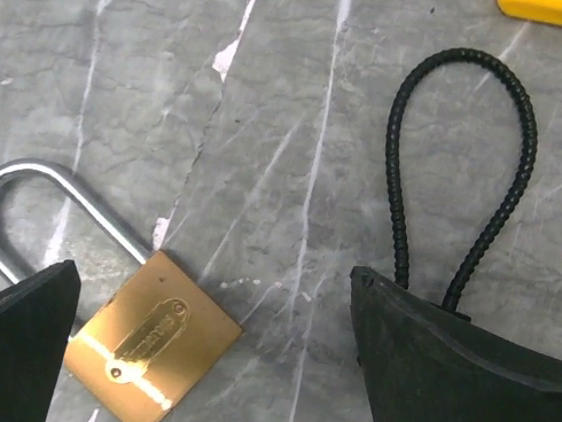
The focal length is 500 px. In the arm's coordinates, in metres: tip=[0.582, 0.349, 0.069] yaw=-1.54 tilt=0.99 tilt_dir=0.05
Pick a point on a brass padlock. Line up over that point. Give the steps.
Brass padlock: at (153, 341)
Going straight down, the gripper lands at: (219, 273)
Gap right in the picture ≈ -0.024 m
Gap up in the picture ≈ -0.024 m
Picture right, in the arm's axes = (cos(yaw), sin(yaw)) = (cos(-1.54), sin(-1.54)) = (0.031, -1.000)
Picture up, in the arm's axes = (-sin(yaw), cos(yaw)) = (1.000, 0.031)
Move = gap right * picture right + gap up * picture up = -0.024 * (0.031, -1.000) + (-0.024) * (1.000, 0.031) = (-0.025, 0.023) m
New position = tip + move = (0.582, 0.349) + (-0.025, 0.023) = (0.557, 0.372) m
Distance to move = sqrt((-0.025)^2 + 0.023^2) = 0.034 m
Already lined up (within 0.02 m)? 0.034 >= 0.02, so no
